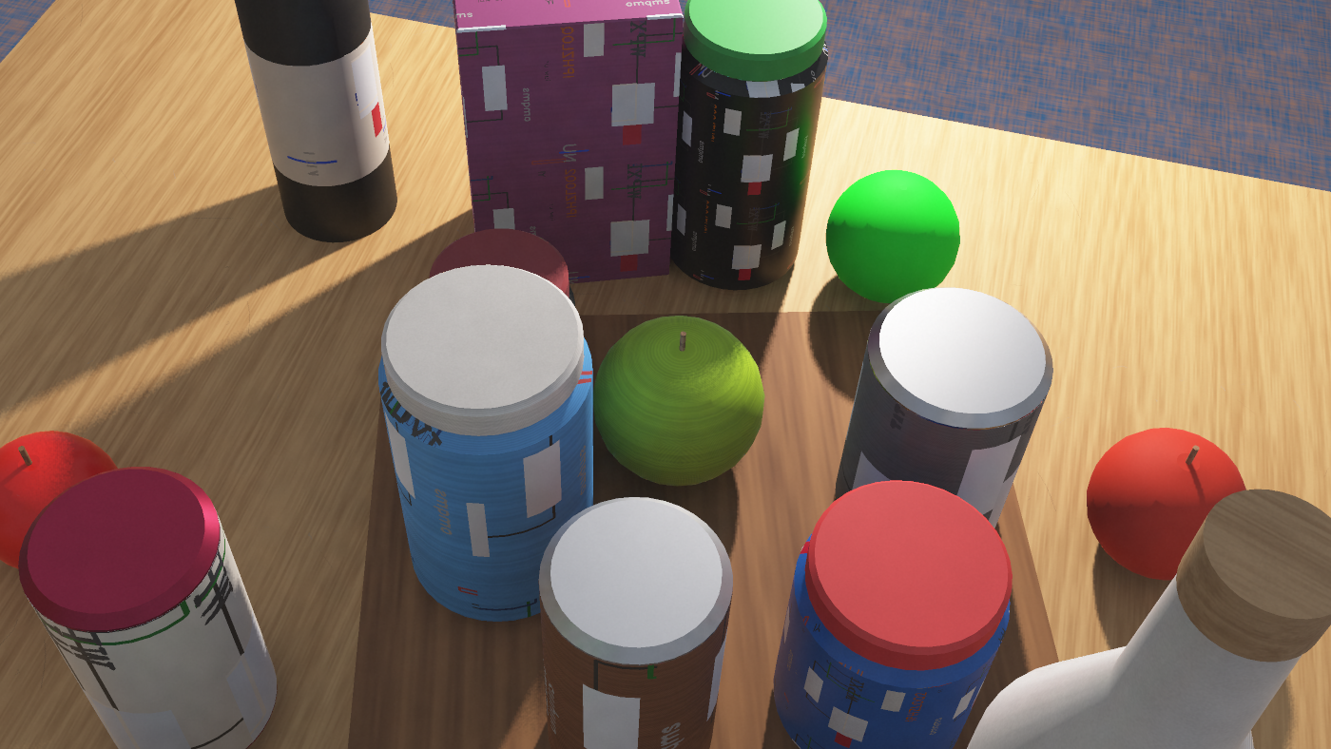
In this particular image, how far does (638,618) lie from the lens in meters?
0.47

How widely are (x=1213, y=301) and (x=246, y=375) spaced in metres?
0.49

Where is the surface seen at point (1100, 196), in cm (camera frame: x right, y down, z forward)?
(24.2, -9.9, 78.7)

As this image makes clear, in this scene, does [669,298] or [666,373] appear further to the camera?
[669,298]

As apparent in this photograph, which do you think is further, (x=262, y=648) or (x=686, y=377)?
(x=686, y=377)

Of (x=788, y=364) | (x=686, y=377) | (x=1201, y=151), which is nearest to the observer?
(x=686, y=377)

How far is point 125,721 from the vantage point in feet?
1.69

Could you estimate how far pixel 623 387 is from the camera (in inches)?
23.92

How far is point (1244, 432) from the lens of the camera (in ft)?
2.24

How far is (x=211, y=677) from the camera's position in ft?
1.67

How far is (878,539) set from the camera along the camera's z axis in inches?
20.02

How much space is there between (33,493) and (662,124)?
0.31m

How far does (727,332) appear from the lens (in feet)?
2.07

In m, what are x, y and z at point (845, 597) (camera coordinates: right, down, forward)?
(0.063, 0.078, 0.493)

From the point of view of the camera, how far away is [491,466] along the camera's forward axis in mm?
510

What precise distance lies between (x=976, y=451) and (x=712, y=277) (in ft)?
0.68

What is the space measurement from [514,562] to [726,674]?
0.10m

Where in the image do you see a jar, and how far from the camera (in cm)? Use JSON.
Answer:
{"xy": [745, 137], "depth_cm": 64.4}
